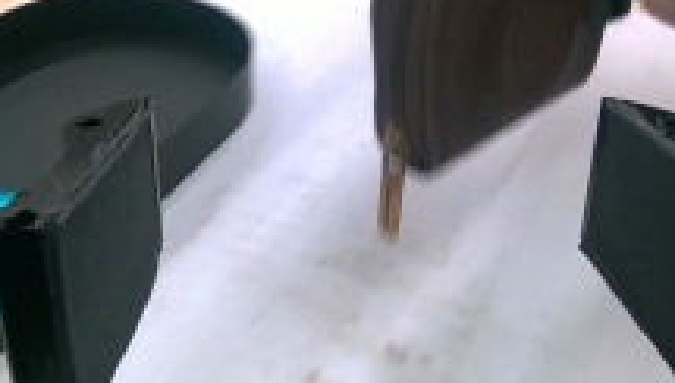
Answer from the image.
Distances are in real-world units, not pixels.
Operator: Judging from the image, how far is pixel (453, 174) from pixel (255, 293)?
Robot: It comes to 12.1 centimeters.
Operator: Judging from the image, how far is pixel (98, 315) from pixel (522, 230)?
Robot: It comes to 24.8 centimeters.
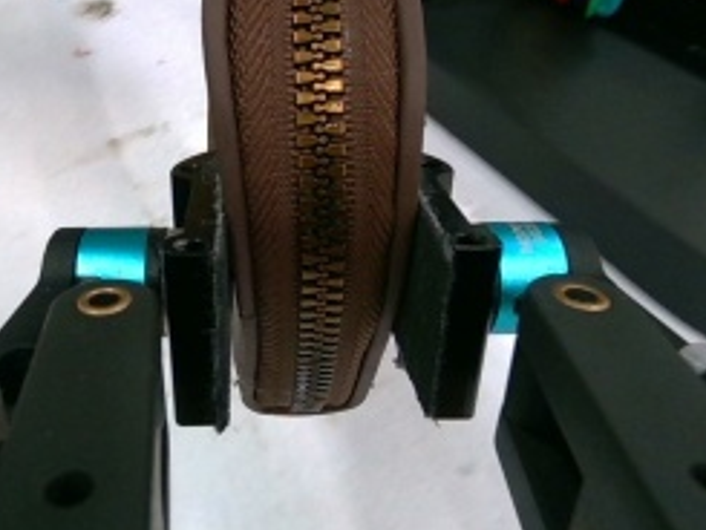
Operator: Judging from the image, how far is the pouch at pixel (309, 136) from pixel (61, 217)?
Robot: It comes to 20.1 centimeters.
Operator: Judging from the image, how far is pixel (373, 96) from pixel (543, 122)?
Robot: It comes to 23.7 centimeters.
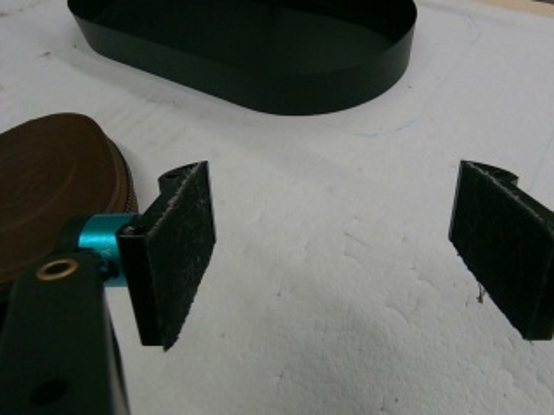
Operator: Judging from the image, how far is the pouch at pixel (14, 208) from the tray at pixel (238, 78)?
Robot: It comes to 13.4 centimeters.
Operator: Judging from the image, how far is pixel (360, 89) from pixel (163, 94)?
Robot: It comes to 13.6 centimeters.
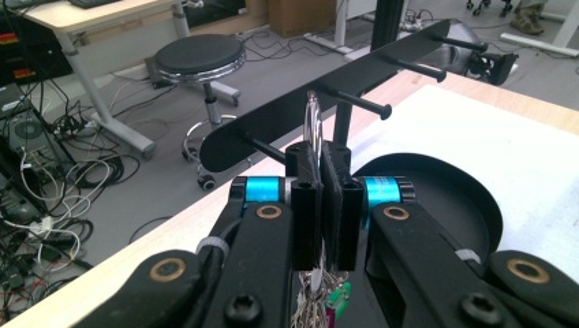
Operator: Judging from the image, how far is pixel (377, 134) from pixel (430, 120)?
Robot: It comes to 9.6 centimeters.
Operator: Judging from the image, how far is pixel (82, 168) from the black hook rack at pixel (383, 64)?
Robot: It comes to 150.1 centimeters.
